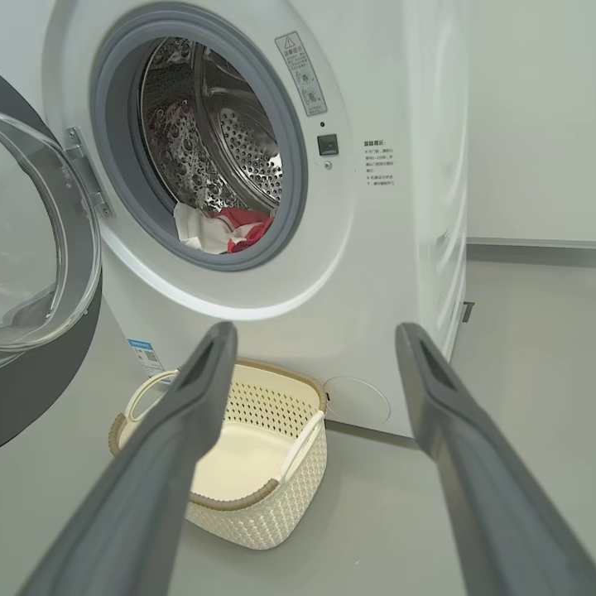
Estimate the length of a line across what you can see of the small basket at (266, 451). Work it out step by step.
Actual size: about 25.1 cm
Edges: (232, 541), (297, 375)
Size in pixels = sqrt((297 - 232)^2 + (541 - 375)^2) = 178 px
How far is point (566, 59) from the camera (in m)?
0.768
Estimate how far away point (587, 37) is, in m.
0.735
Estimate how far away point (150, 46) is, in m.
0.504
